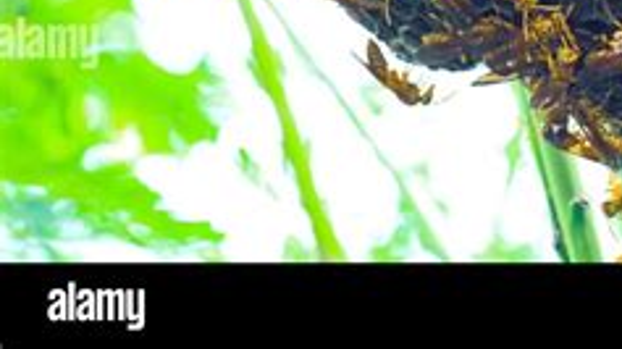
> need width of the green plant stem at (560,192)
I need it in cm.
0.7cm
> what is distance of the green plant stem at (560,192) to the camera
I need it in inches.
20.3in
